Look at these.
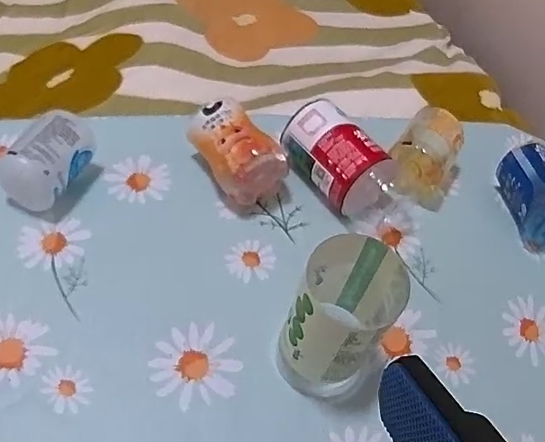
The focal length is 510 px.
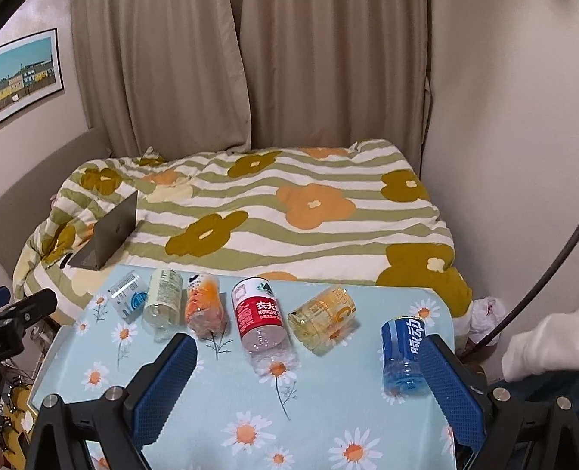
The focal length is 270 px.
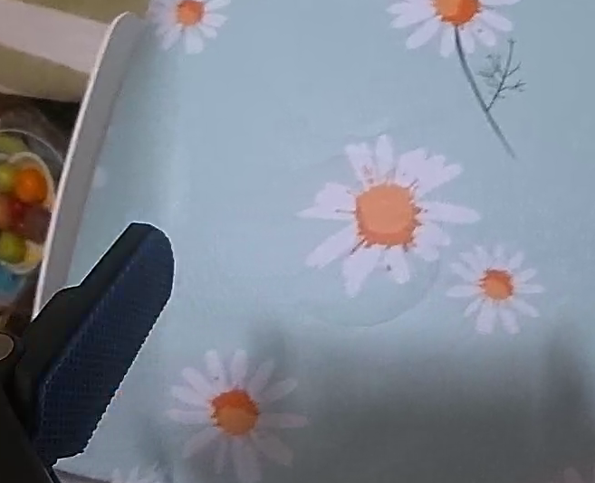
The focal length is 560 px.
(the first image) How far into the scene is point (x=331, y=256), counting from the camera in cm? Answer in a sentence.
Along the camera's viewing axis, point (x=331, y=256) is 30.3 cm out.
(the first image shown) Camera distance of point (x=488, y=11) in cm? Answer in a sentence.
The photo places point (x=488, y=11) at a depth of 110.4 cm.
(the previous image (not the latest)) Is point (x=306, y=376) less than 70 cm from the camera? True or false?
true
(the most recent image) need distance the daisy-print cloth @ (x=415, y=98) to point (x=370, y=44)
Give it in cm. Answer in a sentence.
A string stretched from the daisy-print cloth @ (x=415, y=98) to point (x=370, y=44) would measure 3.3 cm.
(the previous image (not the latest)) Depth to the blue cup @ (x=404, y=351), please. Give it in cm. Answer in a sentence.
The camera depth at the blue cup @ (x=404, y=351) is 27.2 cm.
